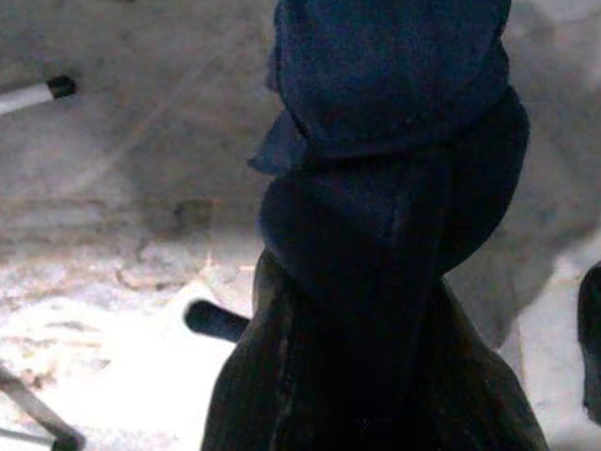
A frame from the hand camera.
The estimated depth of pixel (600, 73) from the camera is 63.0 cm.
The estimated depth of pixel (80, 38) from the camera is 73.4 cm.
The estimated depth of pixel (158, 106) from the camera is 70.8 cm.
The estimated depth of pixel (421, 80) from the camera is 6.9 cm.
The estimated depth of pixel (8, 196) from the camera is 72.8 cm.
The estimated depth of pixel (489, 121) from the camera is 7.3 cm.
